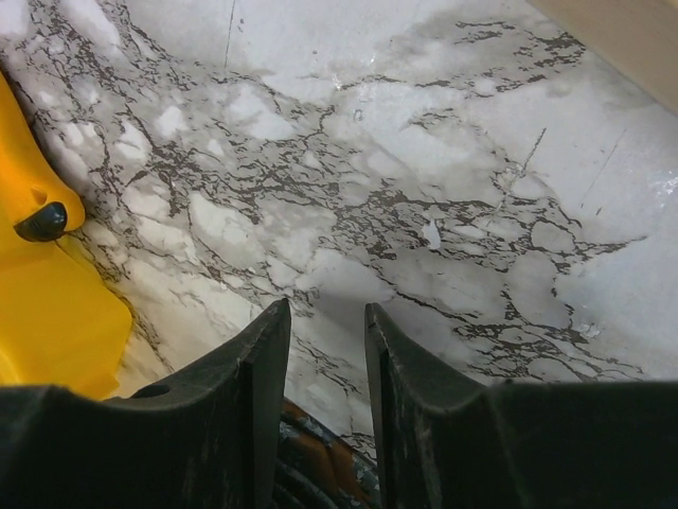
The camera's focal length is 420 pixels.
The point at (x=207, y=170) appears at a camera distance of 16.4 centimeters.
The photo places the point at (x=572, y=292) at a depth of 12.4 centimeters.
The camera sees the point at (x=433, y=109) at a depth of 12.6 centimeters.
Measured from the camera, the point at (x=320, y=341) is 16.5 centimeters away.
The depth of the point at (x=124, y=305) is 19.8 centimeters.
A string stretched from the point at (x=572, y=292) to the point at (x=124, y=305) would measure 19.0 centimeters.
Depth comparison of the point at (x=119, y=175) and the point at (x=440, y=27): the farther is the point at (x=119, y=175).
